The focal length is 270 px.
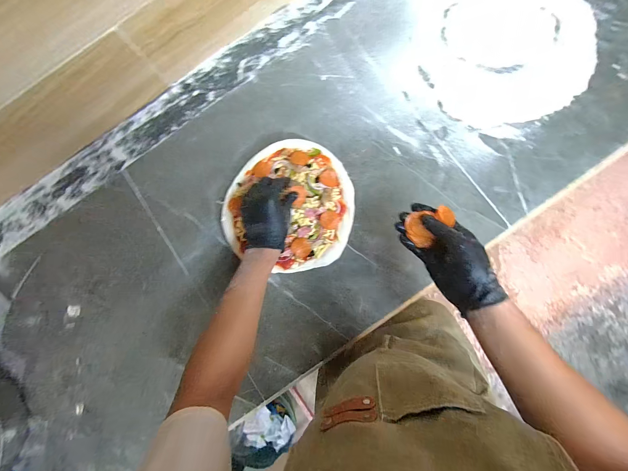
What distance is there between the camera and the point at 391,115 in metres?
0.584

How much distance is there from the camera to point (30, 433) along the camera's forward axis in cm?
56.4

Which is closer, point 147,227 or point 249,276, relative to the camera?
point 249,276

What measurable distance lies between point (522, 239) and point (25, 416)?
1.902 metres

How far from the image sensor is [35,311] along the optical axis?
2.052ft

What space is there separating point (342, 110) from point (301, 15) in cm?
25.3

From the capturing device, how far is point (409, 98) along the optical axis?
58.3 cm

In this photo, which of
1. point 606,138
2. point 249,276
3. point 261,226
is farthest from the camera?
point 606,138

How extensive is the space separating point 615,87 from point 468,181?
0.349 m

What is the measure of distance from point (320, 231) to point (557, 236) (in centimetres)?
148.7

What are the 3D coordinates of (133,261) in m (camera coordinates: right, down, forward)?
(-0.398, 0.057, 0.595)

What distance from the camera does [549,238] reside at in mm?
1382

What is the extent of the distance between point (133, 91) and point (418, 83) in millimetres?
651

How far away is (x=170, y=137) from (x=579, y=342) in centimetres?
196.9

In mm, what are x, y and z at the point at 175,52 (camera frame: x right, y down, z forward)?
(-302, -399, 588)

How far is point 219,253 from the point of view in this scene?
0.576m

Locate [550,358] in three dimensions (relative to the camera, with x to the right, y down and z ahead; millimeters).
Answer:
(282, 146, 321)

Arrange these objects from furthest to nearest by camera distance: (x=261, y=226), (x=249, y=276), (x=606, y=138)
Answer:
(x=606, y=138), (x=261, y=226), (x=249, y=276)

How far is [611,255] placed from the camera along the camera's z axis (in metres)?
1.362

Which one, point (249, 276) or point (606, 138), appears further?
point (606, 138)

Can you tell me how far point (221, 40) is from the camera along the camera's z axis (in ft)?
2.039

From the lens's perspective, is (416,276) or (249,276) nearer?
(249,276)

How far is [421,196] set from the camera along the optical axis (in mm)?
561
